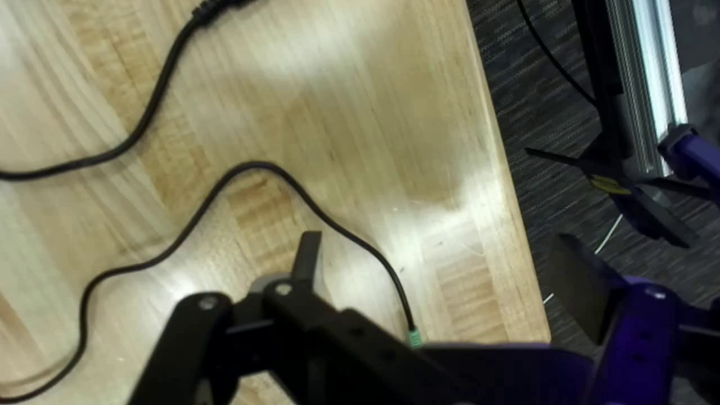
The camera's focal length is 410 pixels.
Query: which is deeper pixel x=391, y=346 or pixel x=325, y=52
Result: pixel x=325, y=52
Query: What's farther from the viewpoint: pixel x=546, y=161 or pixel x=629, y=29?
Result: pixel x=546, y=161
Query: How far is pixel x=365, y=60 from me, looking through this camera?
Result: roughly 183 mm
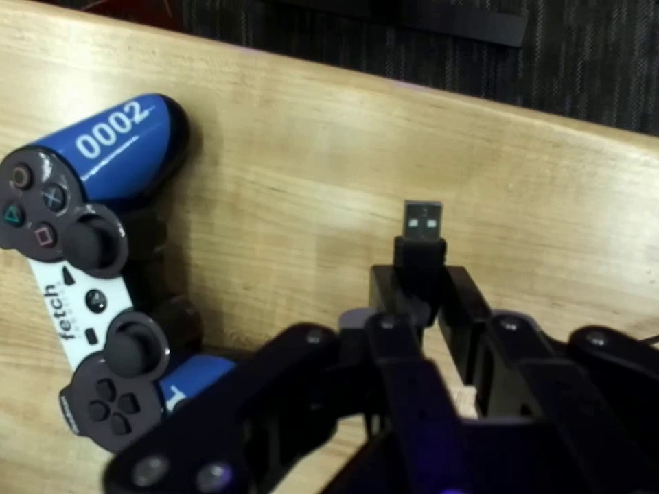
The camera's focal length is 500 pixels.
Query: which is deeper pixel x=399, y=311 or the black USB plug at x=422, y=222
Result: the black USB plug at x=422, y=222
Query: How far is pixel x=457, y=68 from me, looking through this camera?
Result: roughly 1133 mm
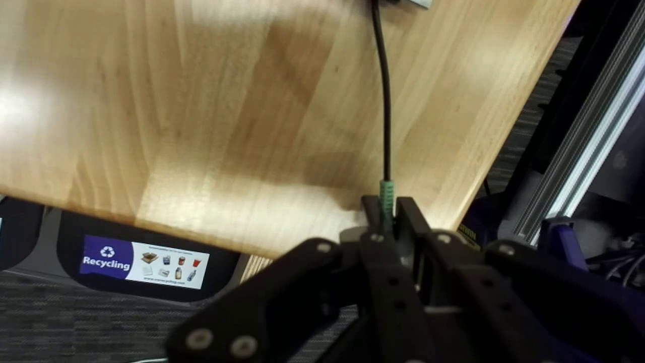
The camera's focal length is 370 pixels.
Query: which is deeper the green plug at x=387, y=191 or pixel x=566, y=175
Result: pixel x=566, y=175
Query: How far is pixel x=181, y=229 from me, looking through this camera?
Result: roughly 172 mm
